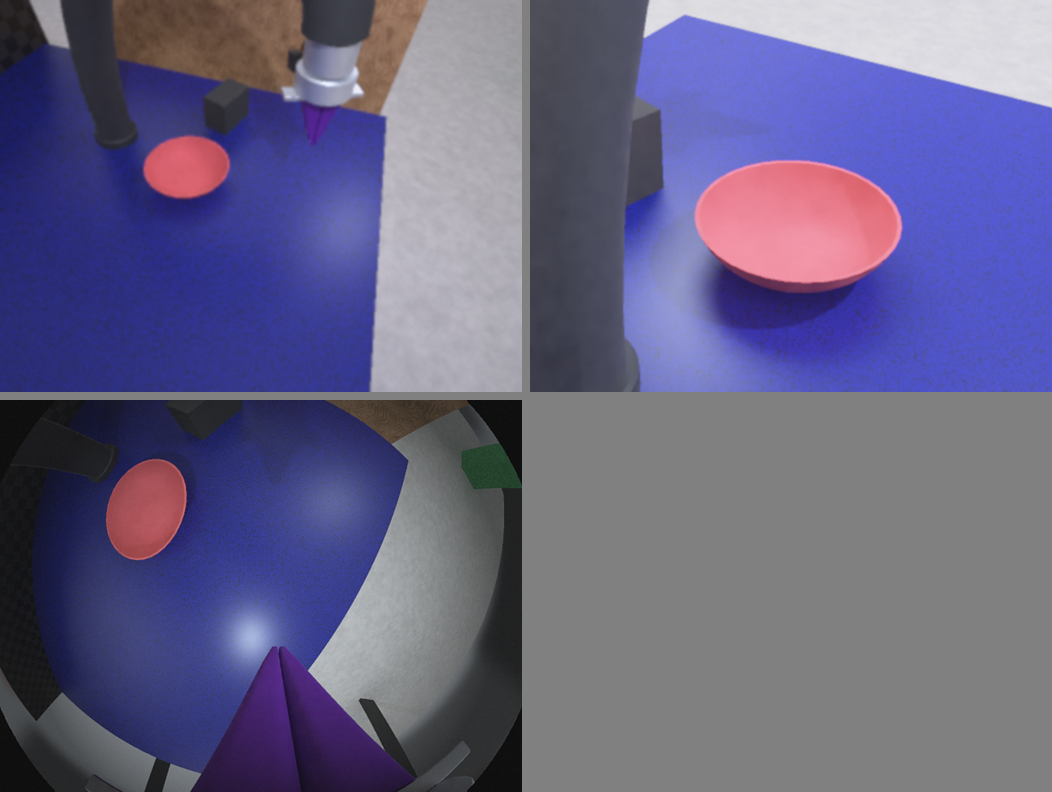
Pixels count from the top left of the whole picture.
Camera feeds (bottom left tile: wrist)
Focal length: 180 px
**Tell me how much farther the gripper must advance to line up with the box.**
131 mm.

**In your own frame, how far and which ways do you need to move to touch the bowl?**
Left by 203 mm, up by 140 mm, forward by 188 mm.

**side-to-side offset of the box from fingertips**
Left by 90 mm.

